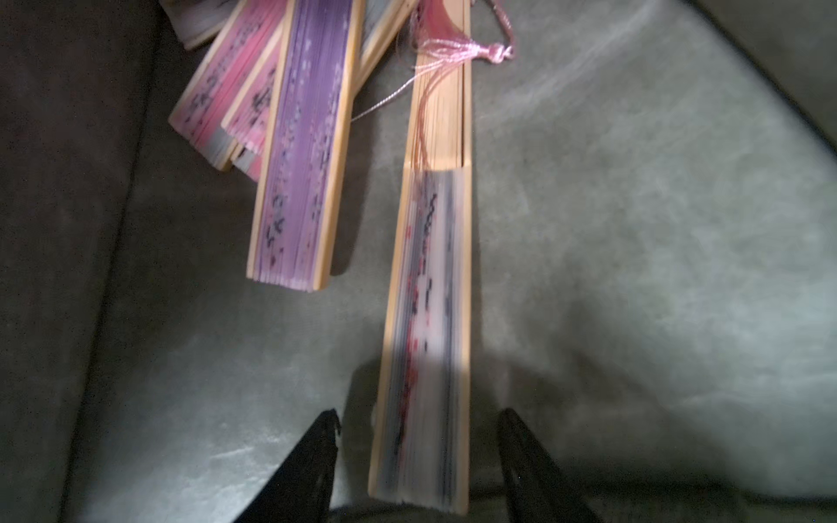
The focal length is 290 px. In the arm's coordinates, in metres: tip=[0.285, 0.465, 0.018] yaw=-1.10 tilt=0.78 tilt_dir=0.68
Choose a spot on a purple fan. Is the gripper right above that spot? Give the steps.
Purple fan: at (299, 157)
Where the gripper would land: (417, 426)
Offset right in the image ≈ -0.037 m
Offset up in the image ≈ 0.082 m
Image right, in the arm's axes = (cos(yaw), sin(yaw)) = (cos(-1.10), sin(-1.10)) = (0.454, -0.891)
Image up, in the arm's axes = (-sin(yaw), cos(yaw)) = (0.891, 0.454)
Move = offset right · image right + offset up · image up = -0.037 · (0.454, -0.891) + 0.082 · (0.891, 0.454) = (0.056, 0.070) m
Goal = tip + move = (0.285, 0.465) + (0.056, 0.070) = (0.341, 0.535) m
Distance to move = √(0.056² + 0.070²) = 0.090 m
Lined up (within 0.02 m)? 0.090 ≥ 0.02, so no
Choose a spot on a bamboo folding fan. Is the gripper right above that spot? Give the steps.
Bamboo folding fan: at (426, 317)
Where the gripper would land: (417, 426)
Offset right in the image ≈ 0.003 m
Offset up in the image ≈ 0.033 m
Image right, in the arm's axes = (cos(yaw), sin(yaw)) = (cos(-1.10), sin(-1.10)) = (0.454, -0.891)
Image up, in the arm's axes = (-sin(yaw), cos(yaw)) = (0.891, 0.454)
Move = offset right · image right + offset up · image up = 0.003 · (0.454, -0.891) + 0.033 · (0.891, 0.454) = (0.031, 0.012) m
Goal = tip + move = (0.285, 0.465) + (0.031, 0.012) = (0.316, 0.477) m
Distance to move = √(0.031² + 0.012²) = 0.033 m
Lined up (within 0.02 m)? 0.033 ≥ 0.02, so no
